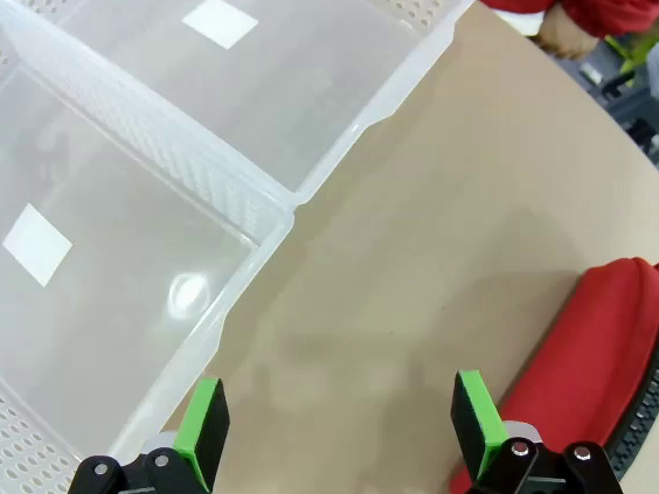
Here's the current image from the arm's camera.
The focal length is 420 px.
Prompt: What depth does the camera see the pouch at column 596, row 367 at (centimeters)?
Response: 21.2 centimeters, roughly.

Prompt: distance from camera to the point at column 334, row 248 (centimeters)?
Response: The point at column 334, row 248 sits about 26.8 centimeters away.

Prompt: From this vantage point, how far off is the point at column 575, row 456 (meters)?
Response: Maybe 0.082 meters.

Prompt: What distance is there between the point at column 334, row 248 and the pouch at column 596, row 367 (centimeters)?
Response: It comes to 18.1 centimeters.

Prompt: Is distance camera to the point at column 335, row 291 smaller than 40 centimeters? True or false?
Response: True

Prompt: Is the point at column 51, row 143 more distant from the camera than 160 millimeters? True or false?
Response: True

